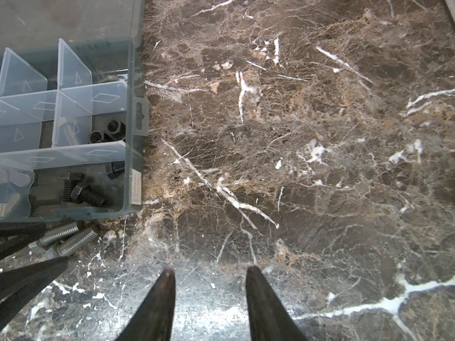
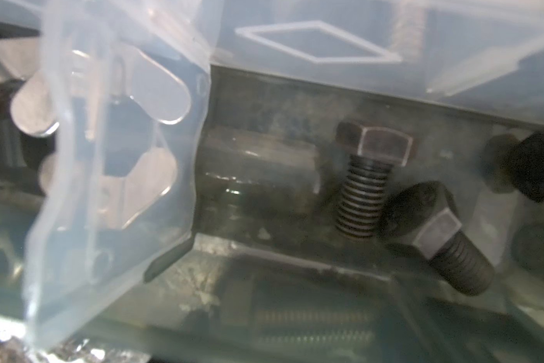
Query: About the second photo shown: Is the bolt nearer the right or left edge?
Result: Right
